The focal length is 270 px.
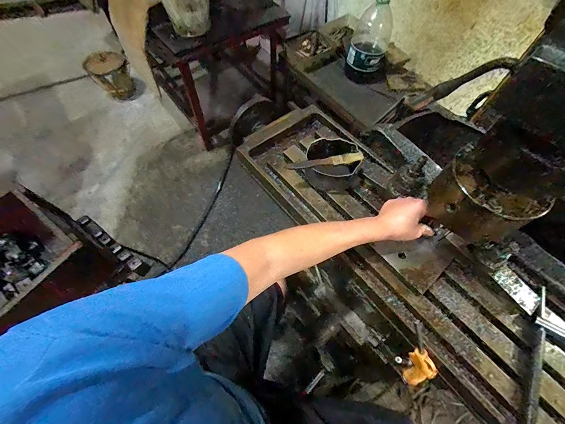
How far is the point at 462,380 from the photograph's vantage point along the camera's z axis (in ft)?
1.32

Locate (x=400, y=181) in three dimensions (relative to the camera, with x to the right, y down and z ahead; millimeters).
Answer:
(213, -54, 484)

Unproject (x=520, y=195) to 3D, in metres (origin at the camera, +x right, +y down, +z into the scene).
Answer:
(0.288, -0.020, 0.326)

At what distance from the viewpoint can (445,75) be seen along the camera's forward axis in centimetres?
146.9

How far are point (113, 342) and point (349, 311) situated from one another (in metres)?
0.52

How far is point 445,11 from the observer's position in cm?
131.1

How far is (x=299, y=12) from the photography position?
6.087ft

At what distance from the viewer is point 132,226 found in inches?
57.81

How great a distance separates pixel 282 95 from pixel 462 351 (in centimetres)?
165.3

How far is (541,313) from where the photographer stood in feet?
1.45

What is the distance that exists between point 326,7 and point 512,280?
202.8 centimetres

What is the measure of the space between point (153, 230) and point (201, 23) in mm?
1046

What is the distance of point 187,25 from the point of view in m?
1.16

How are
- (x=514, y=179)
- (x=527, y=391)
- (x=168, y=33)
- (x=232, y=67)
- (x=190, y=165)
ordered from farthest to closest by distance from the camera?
(x=232, y=67), (x=190, y=165), (x=168, y=33), (x=527, y=391), (x=514, y=179)

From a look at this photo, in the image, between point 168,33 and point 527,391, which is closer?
point 527,391

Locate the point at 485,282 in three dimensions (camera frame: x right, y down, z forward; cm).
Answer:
(35.6, 12.4, 47.3)

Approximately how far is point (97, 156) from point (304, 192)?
160.9 cm

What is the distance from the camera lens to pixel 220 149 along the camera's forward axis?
168.1 centimetres

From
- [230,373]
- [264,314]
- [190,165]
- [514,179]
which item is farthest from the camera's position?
[190,165]

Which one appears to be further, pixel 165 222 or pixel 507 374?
pixel 165 222

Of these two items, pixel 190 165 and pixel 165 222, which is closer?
pixel 165 222

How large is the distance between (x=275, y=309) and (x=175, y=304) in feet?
1.52

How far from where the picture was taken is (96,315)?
20.0 centimetres
